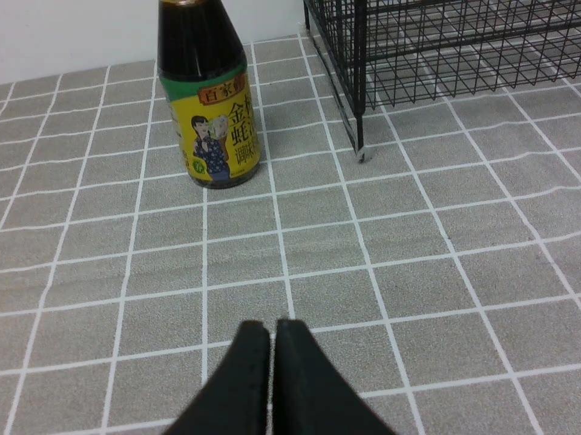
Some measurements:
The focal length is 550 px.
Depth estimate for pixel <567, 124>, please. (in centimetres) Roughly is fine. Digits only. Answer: 40
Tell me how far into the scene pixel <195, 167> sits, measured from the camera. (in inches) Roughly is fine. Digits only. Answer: 14
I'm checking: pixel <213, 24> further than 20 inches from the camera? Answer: No.
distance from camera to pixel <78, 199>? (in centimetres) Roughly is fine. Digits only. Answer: 38
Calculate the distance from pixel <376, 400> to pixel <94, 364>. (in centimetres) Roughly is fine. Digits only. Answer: 14
